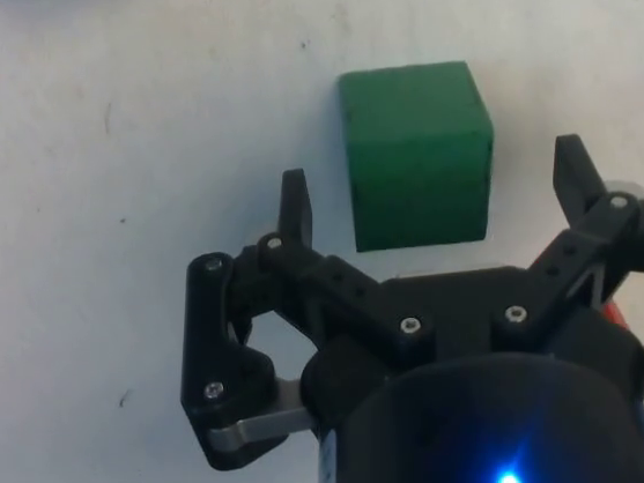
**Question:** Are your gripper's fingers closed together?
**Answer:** No, the fingers are spread apart.

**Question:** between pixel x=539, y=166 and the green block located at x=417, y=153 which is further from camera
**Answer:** pixel x=539, y=166

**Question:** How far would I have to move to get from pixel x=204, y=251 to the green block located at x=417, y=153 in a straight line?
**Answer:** 5.1 inches

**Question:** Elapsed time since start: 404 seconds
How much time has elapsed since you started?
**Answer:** 404 seconds have elapsed since the start.

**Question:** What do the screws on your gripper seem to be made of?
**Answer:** They seem to be made of shiny metal.

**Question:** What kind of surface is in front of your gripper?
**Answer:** A whitish surface with small dark marks

